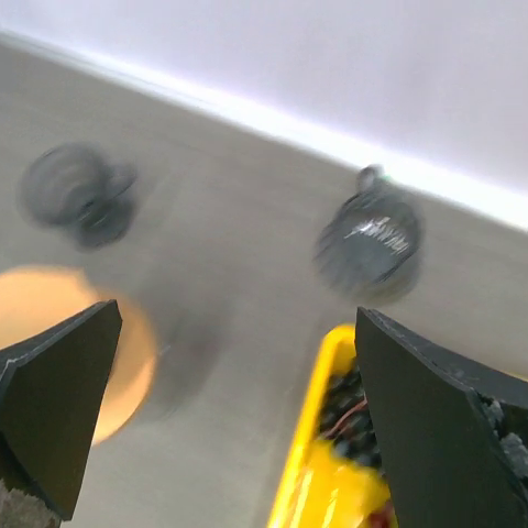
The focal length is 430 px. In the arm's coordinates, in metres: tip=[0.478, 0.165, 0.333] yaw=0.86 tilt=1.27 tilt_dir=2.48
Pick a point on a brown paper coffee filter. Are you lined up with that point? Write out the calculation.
Brown paper coffee filter: at (24, 301)
Where the gripper would land if it went straight down: (285, 398)
Offset right in the image ≈ -0.155 m
Offset up in the image ≈ 0.041 m
Image right, in the arm's axes = (cos(yaw), sin(yaw)) = (cos(0.86), sin(0.86)) = (0.652, 0.758)
Image up, in the arm's axes = (-sin(yaw), cos(yaw)) = (-0.758, 0.652)
Move = offset right * image right + offset up * image up = -0.155 * (0.652, 0.758) + 0.041 * (-0.758, 0.652) = (-0.132, -0.091) m
Target = tip + move = (0.478, 0.165) + (-0.132, -0.091) = (0.346, 0.074) m
Distance to move = sqrt((-0.132)^2 + (-0.091)^2) = 0.160 m
Lined up (within 0.02 m)? 0.160 >= 0.02, so no
